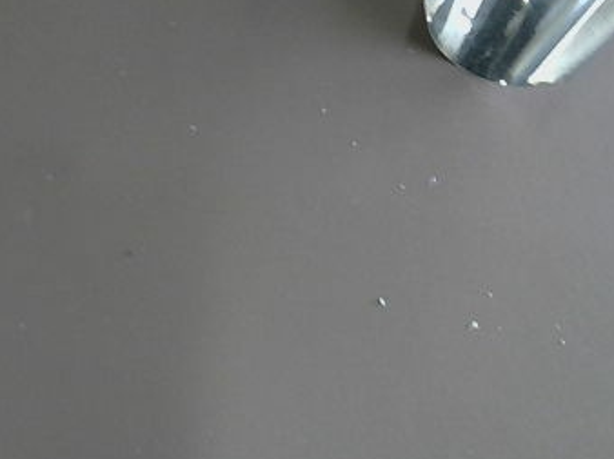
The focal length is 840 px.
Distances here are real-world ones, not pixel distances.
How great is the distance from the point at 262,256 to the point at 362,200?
47mm

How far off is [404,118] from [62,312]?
161 millimetres

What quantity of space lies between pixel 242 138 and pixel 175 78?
1.44 inches

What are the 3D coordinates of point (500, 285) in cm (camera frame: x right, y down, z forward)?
(8.0, 2.3, 35.0)

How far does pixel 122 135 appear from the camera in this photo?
13.40 inches

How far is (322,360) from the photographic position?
0.350m

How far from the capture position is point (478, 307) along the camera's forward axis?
0.351 m

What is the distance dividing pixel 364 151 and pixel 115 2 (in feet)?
0.387

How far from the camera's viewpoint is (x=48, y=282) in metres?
0.344

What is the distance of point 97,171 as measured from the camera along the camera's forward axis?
0.341 metres

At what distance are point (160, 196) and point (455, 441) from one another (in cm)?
15.8

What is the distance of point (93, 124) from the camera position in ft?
1.114

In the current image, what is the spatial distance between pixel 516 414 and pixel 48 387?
193mm

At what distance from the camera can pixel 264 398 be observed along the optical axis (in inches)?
13.81

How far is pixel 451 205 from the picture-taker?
13.66 inches

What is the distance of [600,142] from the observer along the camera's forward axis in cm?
34.7

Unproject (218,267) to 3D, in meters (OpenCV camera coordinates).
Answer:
(-0.036, 0.015, 0.346)

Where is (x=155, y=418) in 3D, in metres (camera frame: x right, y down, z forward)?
(-0.062, 0.077, 0.350)
